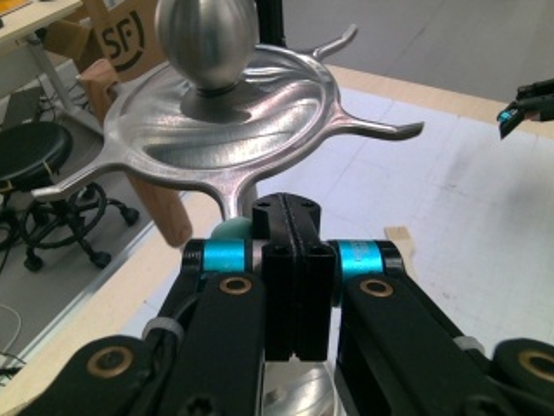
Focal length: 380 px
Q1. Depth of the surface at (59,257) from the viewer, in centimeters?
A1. It's roughly 133.9 cm from the lens.

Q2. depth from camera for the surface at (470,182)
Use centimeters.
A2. Maybe 62.3 cm.

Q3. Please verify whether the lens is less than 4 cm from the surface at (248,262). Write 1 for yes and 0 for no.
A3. 0

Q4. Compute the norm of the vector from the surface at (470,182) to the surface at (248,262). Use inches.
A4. That's roughly 24.5 in.

